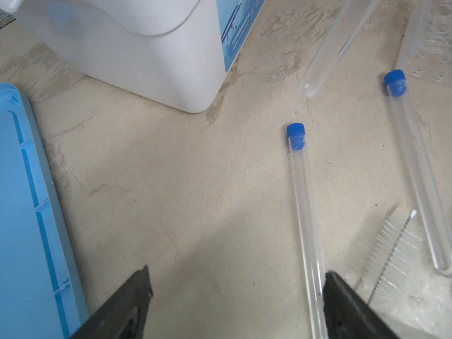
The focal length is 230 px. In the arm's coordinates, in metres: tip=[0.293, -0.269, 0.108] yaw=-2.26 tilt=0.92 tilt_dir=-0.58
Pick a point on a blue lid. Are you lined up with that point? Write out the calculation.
Blue lid: pixel (295, 129)
Where the gripper would land, going straight down: (251, 279)
Offset right in the picture ≈ 0.045 m
Offset up in the picture ≈ 0.111 m
Picture right, in the arm's axes = (cos(yaw), sin(yaw)) = (cos(-2.26), sin(-2.26)) = (-0.636, -0.772)
Picture up, in the arm's axes = (-sin(yaw), cos(yaw)) = (0.772, -0.636)
Move = offset right × picture right + offset up × picture up = 0.045 × (-0.636, -0.772) + 0.111 × (0.772, -0.636) = (0.057, -0.105) m
New position = tip + move = (0.293, -0.269) + (0.057, -0.105) = (0.350, -0.374) m
Distance to move = √(0.057² + (-0.105)²) = 0.119 m
Lined up (within 0.02 m)? 0.119 ≥ 0.02, so no
